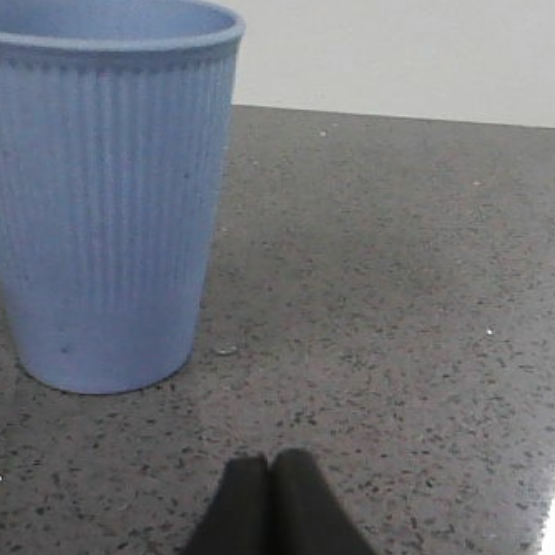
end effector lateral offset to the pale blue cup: 4.6 centimetres left
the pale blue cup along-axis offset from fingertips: 10.6 centimetres
